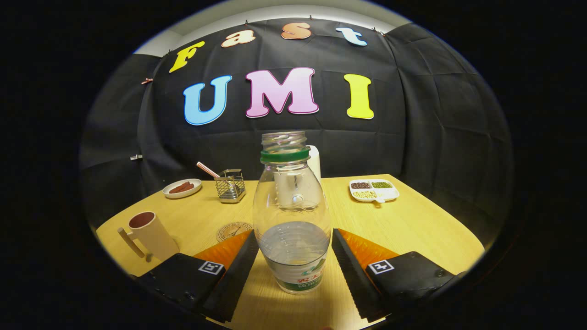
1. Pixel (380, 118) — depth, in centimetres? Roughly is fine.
66 centimetres
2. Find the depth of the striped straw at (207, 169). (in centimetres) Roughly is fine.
40 centimetres
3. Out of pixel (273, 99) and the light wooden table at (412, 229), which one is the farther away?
Pixel (273, 99)
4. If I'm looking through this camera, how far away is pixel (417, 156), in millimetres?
641 millimetres
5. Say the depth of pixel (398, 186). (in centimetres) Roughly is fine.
44 centimetres
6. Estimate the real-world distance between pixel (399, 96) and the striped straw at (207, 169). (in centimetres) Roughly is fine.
103 centimetres
